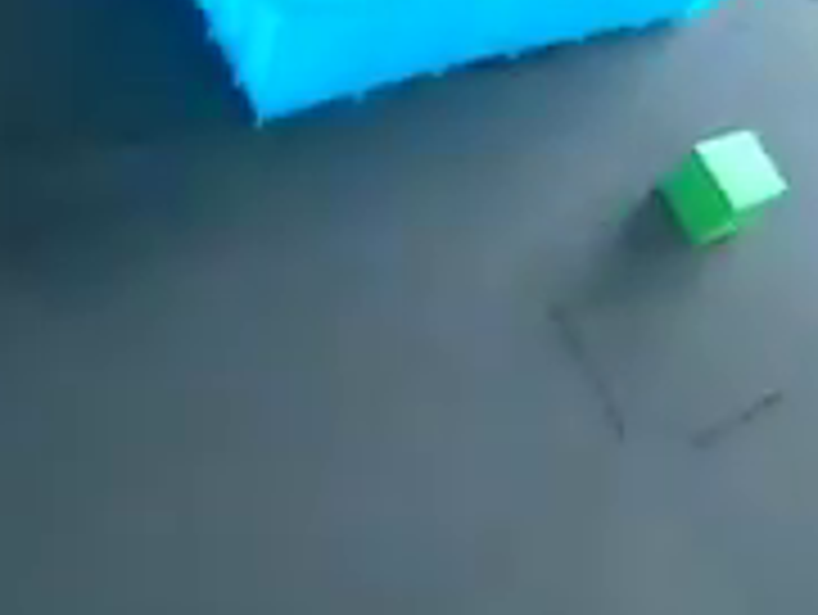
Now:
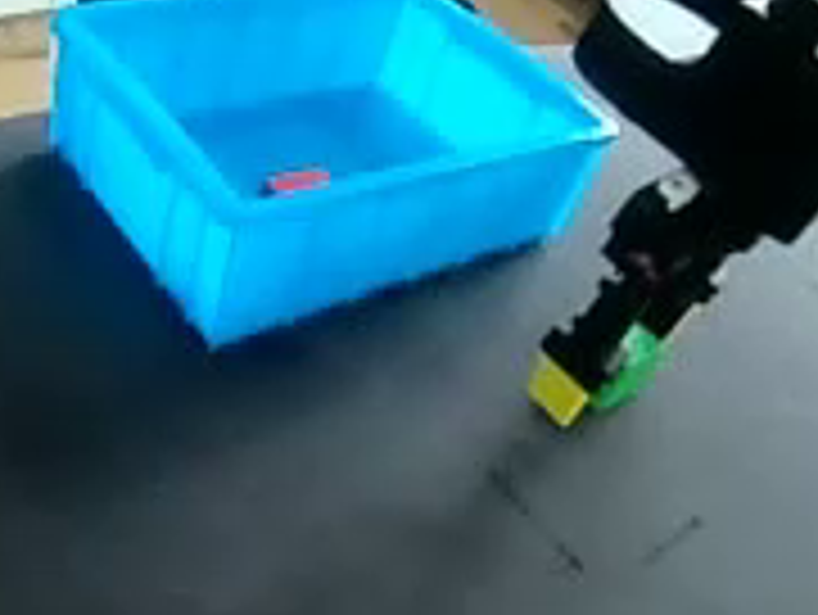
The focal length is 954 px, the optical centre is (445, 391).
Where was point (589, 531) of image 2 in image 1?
[648, 395]
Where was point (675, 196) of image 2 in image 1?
moved
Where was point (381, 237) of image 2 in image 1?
[479, 15]
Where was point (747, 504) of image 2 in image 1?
out of view
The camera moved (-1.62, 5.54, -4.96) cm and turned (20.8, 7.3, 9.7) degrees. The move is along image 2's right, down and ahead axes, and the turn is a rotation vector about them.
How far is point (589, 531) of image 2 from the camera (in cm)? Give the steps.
Same point in image 1: (648, 395)
Lens distortion: small
Corrected for the turn = (648, 395) rotated by (-20.8, -7.3, -9.7) degrees = (560, 726)
Shift in y = 726 − 531 = 195 px
Pixels from centre = 726 − 391 = 335 px
Depth = (focal length × move down − pixels from centre × move ahead) ÷ shift = (954 × 5.54 − 335 × (-4.96)) ÷ 195 = (5285.16 − (-1661.6)) ÷ 195 = 6946.76 ÷ 195 = 35.6 cm
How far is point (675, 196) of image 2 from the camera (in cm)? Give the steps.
Same point in image 1: it moved, so can't triangulate
Depth by eye ≈ 31.9 cm
